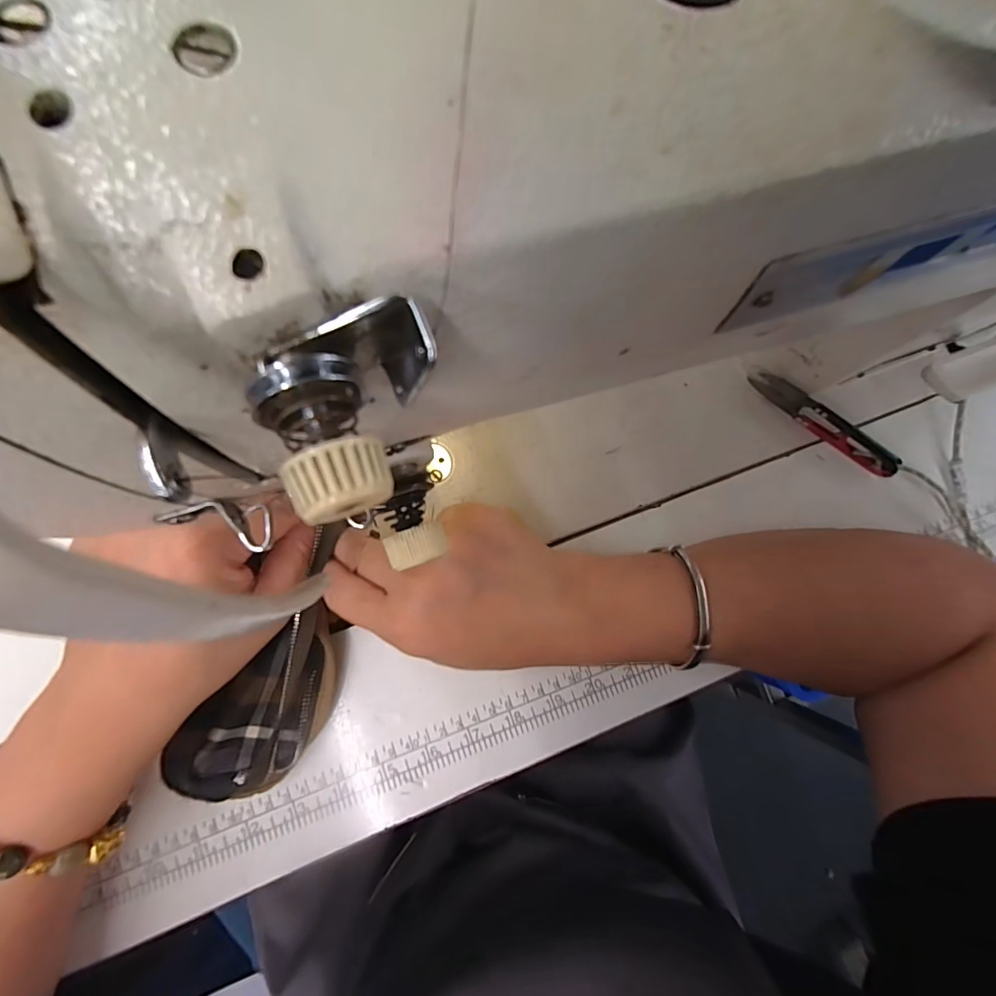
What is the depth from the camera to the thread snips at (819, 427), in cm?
29.1
